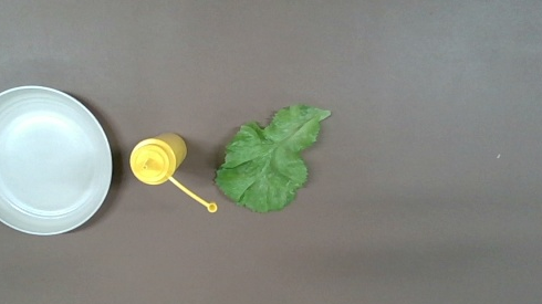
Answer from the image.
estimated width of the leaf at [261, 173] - 10.2 cm
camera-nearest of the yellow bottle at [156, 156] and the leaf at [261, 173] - the yellow bottle
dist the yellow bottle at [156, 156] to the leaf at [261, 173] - 18.9 cm
